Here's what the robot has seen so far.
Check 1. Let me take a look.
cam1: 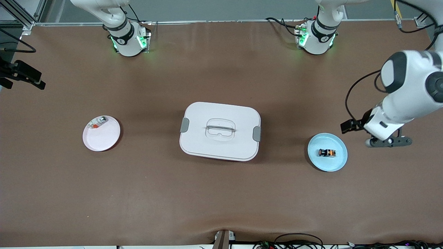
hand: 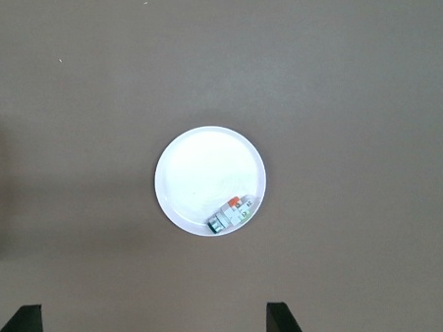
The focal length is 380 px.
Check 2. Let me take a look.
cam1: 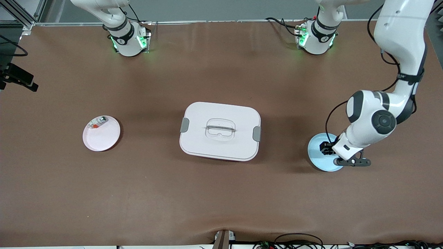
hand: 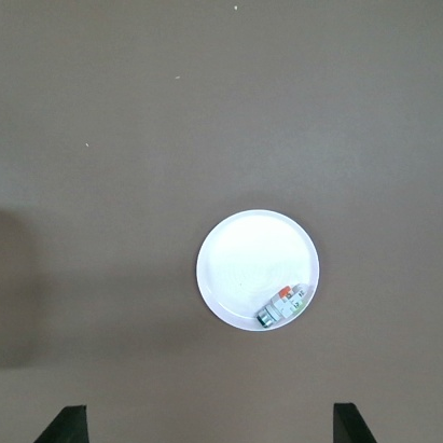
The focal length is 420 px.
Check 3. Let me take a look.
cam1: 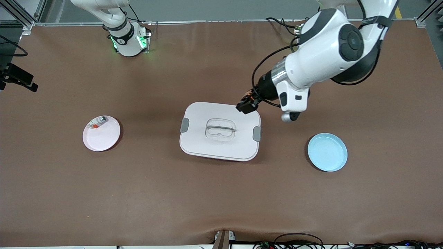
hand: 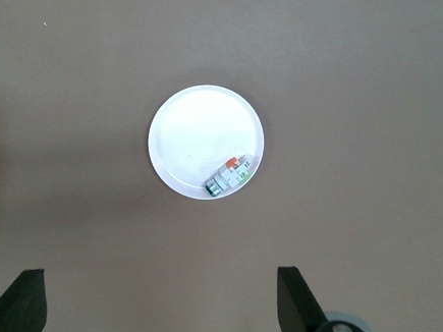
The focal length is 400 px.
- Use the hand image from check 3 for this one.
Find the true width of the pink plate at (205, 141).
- Somewhere near 185 millimeters.
